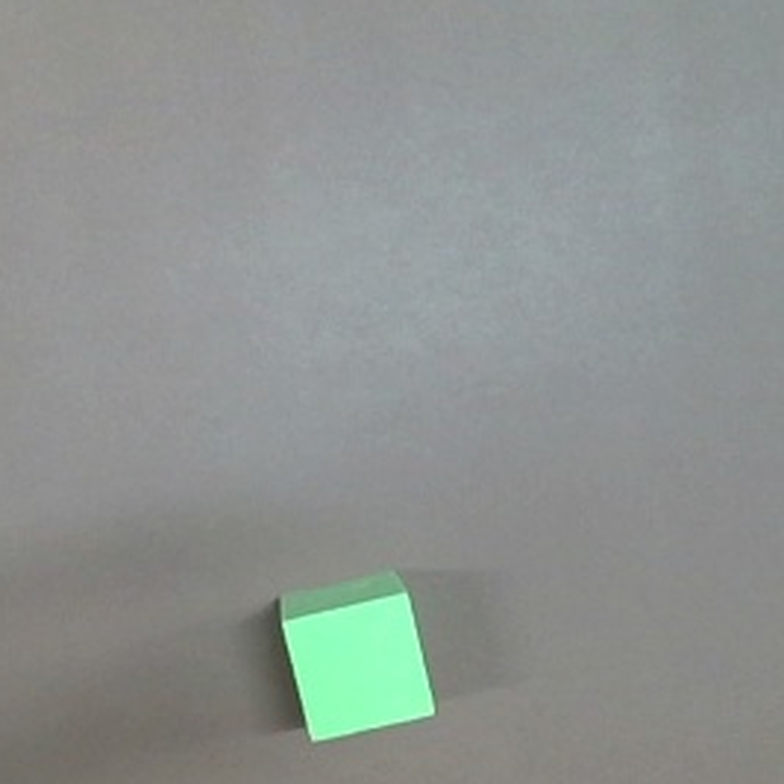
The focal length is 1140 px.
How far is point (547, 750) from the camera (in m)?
0.594
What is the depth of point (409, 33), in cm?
55.0
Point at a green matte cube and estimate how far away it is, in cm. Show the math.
Pixel: (356, 659)
Edges: (294, 669), (417, 642)
Size in pixels = sqrt((417 - 294)**2 + (669 - 642)**2) = 126 px
Physical size ~ 5.9 cm
Depth = focal length * physical size / size in pixels = 1140 * 5.9 / 126 = 53.4 cm
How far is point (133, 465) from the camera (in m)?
0.581
